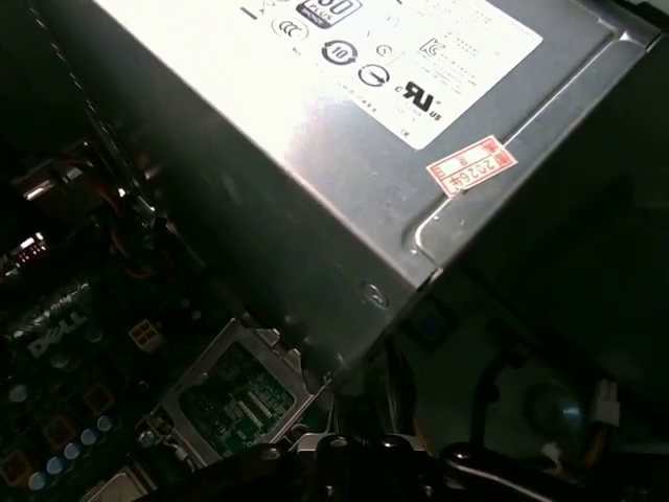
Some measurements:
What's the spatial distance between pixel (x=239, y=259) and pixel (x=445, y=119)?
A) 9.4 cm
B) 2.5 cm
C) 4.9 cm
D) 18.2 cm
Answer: A) 9.4 cm
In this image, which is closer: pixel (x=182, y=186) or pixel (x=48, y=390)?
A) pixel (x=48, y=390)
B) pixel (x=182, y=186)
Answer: B) pixel (x=182, y=186)
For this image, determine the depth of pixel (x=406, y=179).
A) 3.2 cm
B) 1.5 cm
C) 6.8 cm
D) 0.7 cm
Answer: C) 6.8 cm
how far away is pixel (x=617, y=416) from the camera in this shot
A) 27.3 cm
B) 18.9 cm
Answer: B) 18.9 cm
